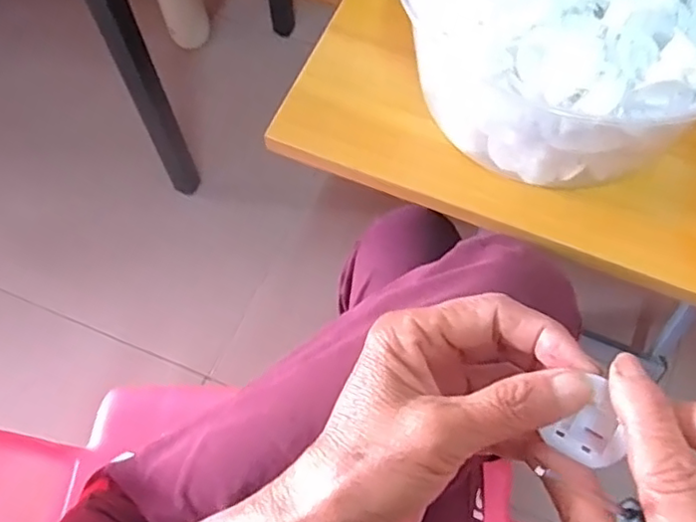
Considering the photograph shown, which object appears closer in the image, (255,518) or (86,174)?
(255,518)

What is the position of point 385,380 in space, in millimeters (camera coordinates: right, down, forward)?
(14, 42, 218)

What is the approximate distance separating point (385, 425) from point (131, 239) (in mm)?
1256

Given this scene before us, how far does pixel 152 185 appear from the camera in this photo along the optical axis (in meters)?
1.382

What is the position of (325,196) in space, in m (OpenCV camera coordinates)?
(-0.033, -0.094, 0.945)

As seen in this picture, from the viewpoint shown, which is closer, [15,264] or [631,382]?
[631,382]

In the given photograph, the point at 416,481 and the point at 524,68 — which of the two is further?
the point at 524,68

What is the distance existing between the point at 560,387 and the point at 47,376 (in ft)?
4.049

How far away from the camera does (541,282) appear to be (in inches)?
14.95

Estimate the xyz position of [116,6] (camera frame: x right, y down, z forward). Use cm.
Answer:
(-24.8, -27.1, 70.1)

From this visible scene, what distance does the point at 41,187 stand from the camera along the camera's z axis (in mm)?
1263

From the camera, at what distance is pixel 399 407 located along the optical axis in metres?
0.209

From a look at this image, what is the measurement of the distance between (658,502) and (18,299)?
1266 mm

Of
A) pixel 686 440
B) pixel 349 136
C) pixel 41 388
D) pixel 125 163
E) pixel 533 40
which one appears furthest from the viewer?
pixel 125 163

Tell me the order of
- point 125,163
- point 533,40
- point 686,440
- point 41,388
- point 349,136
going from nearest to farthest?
point 686,440, point 533,40, point 349,136, point 41,388, point 125,163

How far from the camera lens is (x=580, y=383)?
208 millimetres

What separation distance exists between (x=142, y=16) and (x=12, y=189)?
16.48 inches

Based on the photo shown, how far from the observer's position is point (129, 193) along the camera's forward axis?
1.375 meters

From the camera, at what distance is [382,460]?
19.9cm

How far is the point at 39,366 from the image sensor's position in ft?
4.025

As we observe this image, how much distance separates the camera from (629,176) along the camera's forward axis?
45.6 cm

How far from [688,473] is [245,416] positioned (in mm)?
262

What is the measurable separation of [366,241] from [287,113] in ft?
0.370
